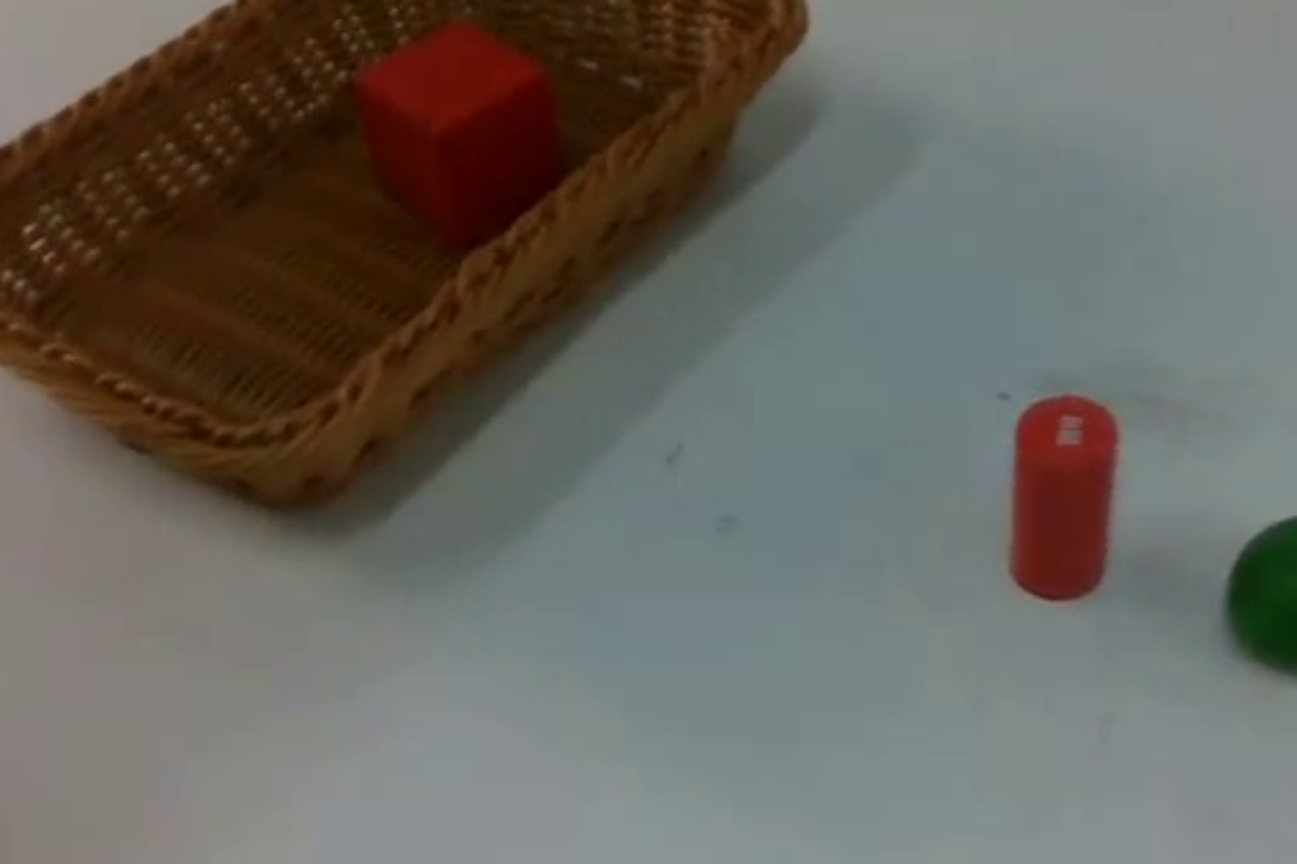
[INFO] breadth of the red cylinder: 2.8cm
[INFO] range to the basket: 61.1cm
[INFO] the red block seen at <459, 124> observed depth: 56.5cm
